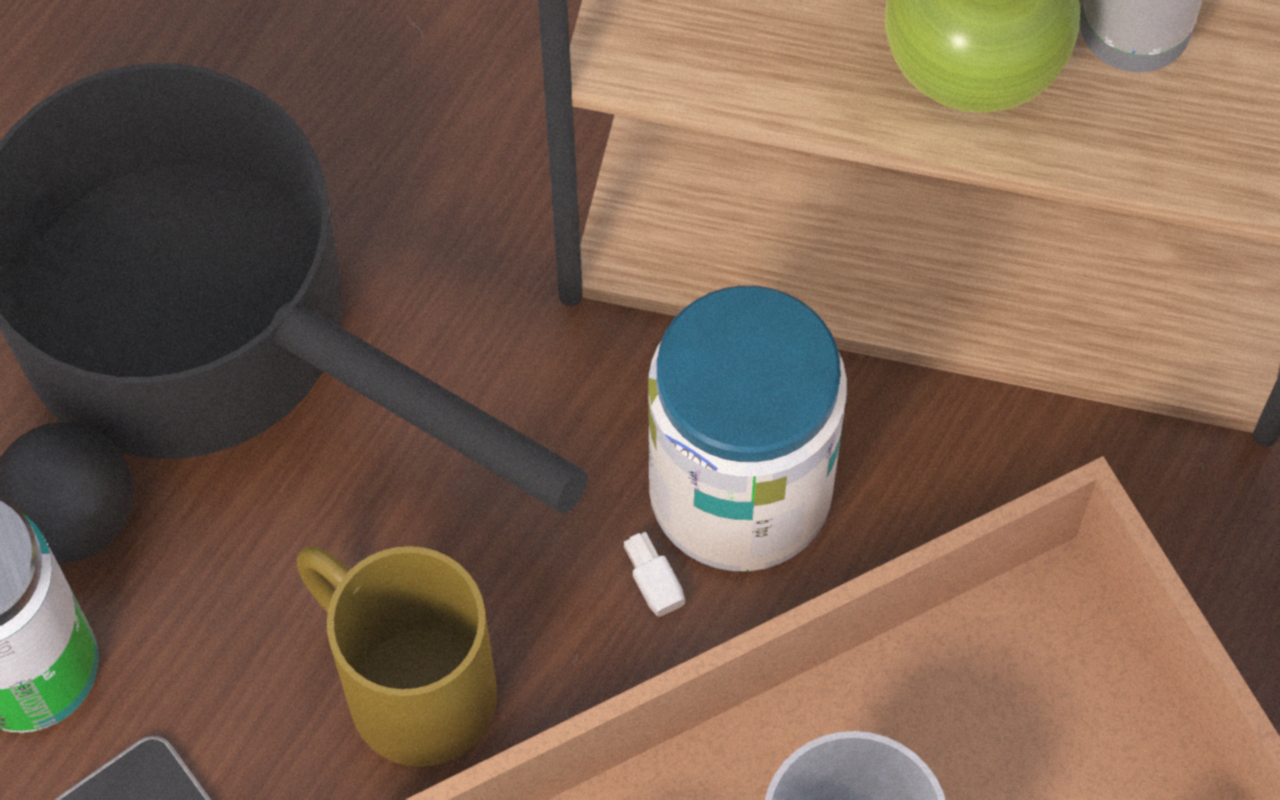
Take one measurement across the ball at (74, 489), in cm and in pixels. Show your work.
Actual span ≈ 6.5 cm
Edge pixels: (24, 433), (116, 537)
Apparent span = sqrt((116 - 24)^2 + (537 - 433)^2) = 139 px
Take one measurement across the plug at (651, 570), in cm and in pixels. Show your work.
Actual span ≈ 4.1 cm
Edge pixels: (633, 536), (672, 610)
Apparent span = sqrt((672 - 633)^2 + (610 - 536)^2) = 84 px
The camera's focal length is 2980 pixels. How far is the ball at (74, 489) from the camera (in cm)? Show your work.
Depth = focal length * actual span / apparent span = 2980 * 6.5 / 139 = 139.4 cm
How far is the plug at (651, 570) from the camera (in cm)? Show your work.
Depth = focal length * actual span / apparent span = 2980 * 4.1 / 84 = 145.5 cm
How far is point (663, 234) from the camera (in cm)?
149.1
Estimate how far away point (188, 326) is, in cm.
148.2
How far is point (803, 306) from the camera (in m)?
1.329
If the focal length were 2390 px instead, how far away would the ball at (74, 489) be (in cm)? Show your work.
Depth = focal length * actual span / apparent span = 2390 * 6.5 / 139 = 111.8 cm
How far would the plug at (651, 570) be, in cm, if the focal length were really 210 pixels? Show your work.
Depth = focal length * actual span / apparent span = 210 * 4.1 / 84 = 10.2 cm
